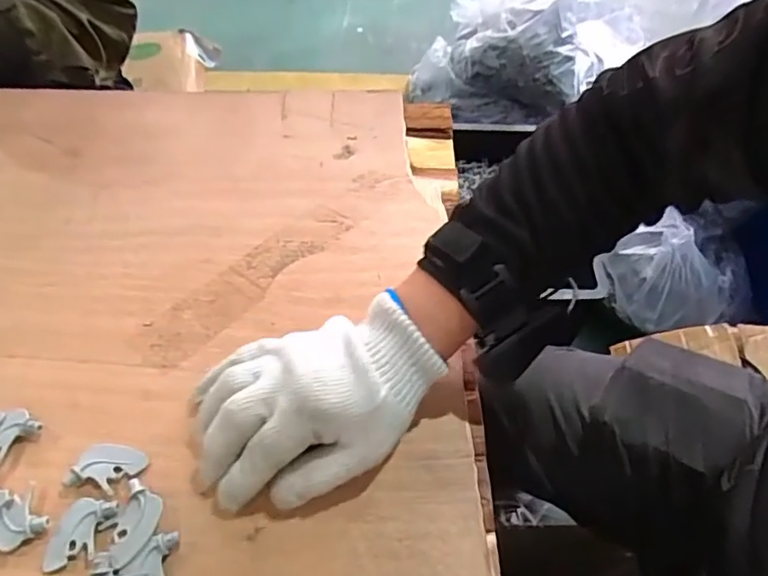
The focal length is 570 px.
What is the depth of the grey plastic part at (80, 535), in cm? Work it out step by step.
Endpoints: (92, 498), (49, 573)
Physical span ≈ 5.3 cm
Span in the image = sqrt((92 - 49)^2 + (573 - 498)^2) = 86 px
Depth = focal length * physical span / span in the image = 570 * 5.3 / 86 = 35.1 cm
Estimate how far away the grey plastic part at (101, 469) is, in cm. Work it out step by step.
Endpoints: (63, 482), (148, 459)
Physical span ≈ 5.8 cm
Span in the image = sqrt((148 - 63)^2 + (482 - 459)^2) = 88 px
Depth = focal length * physical span / span in the image = 570 * 5.8 / 88 = 37.6 cm
